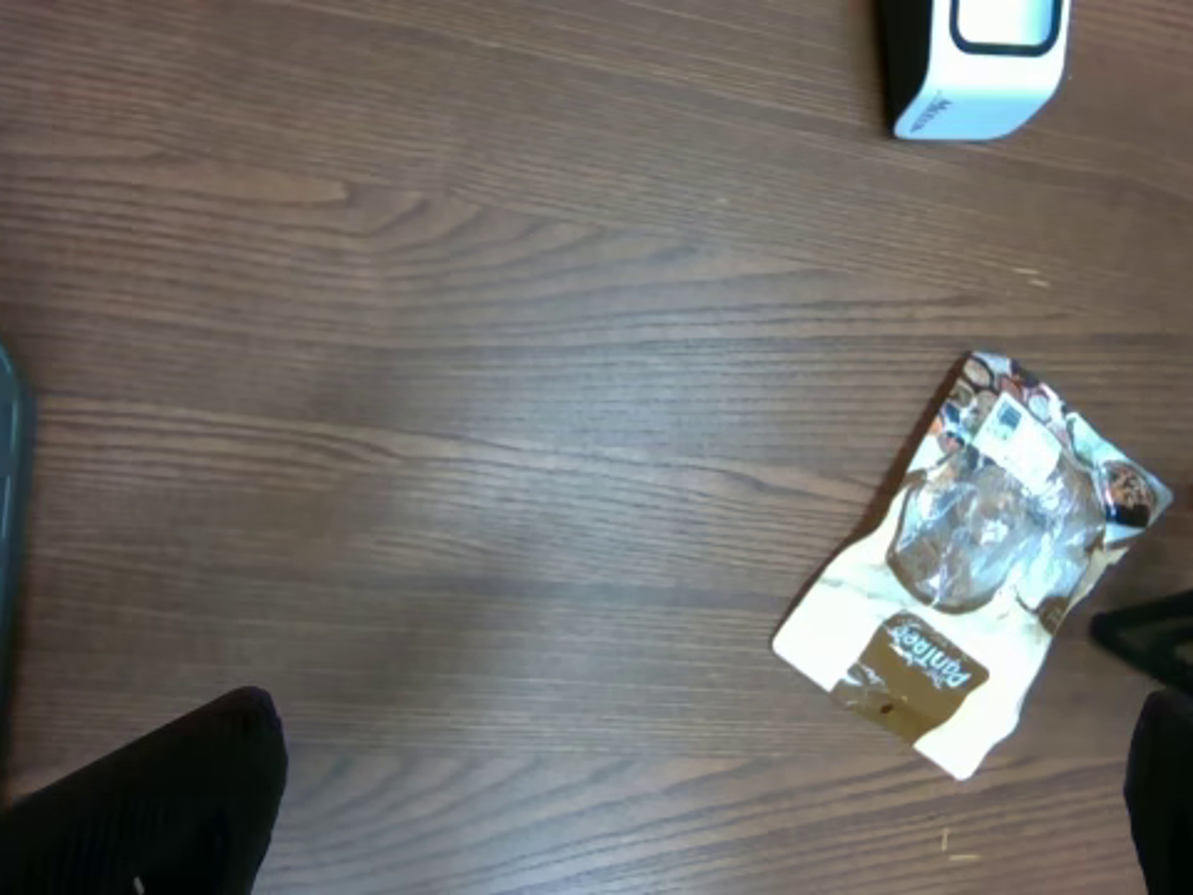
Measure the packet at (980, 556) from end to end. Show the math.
Real span: about 23.6 cm
Edges: (870, 717), (1078, 416)
Apparent span = sqrt((1078 - 870)^2 + (717 - 416)^2) = 366 px
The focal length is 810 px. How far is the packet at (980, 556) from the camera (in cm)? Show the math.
Depth = focal length * real span / apparent span = 810 * 23.6 / 366 = 52.2 cm
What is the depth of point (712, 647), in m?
0.45
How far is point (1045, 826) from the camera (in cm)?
50.2
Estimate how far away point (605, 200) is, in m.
0.45
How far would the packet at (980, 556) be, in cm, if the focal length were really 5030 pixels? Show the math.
Depth = focal length * real span / apparent span = 5030 * 23.6 / 366 = 324.3 cm
